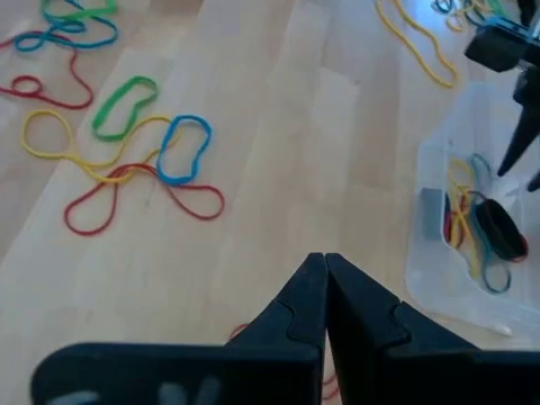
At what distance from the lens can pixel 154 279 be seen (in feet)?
0.86

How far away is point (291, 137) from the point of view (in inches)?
13.50

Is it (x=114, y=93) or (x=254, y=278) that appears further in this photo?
(x=114, y=93)

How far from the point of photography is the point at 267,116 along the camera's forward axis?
34.7 centimetres

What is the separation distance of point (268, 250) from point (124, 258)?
0.11 meters

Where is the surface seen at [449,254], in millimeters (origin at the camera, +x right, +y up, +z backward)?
(163, -47, -324)

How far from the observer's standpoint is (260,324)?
0.210 feet

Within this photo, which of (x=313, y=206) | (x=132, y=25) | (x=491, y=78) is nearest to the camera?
(x=313, y=206)

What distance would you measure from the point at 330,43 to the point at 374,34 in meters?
0.07

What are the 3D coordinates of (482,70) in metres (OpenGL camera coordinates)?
(0.272, 0.169, -0.457)

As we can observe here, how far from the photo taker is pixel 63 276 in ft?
0.82

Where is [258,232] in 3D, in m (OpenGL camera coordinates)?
(-0.009, -0.024, -0.295)

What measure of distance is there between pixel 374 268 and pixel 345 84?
0.657 feet

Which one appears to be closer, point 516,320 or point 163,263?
point 163,263

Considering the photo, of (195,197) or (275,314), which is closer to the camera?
(275,314)

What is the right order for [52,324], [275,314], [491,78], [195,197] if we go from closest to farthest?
[275,314]
[52,324]
[195,197]
[491,78]

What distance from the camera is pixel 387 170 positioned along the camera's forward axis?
352 millimetres

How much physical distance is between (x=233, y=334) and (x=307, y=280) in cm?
19.2

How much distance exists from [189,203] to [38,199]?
0.354 ft

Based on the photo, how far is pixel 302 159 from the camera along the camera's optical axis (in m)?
0.34

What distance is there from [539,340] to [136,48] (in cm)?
45.2

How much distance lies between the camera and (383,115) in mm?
381

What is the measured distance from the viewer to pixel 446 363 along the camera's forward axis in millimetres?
38
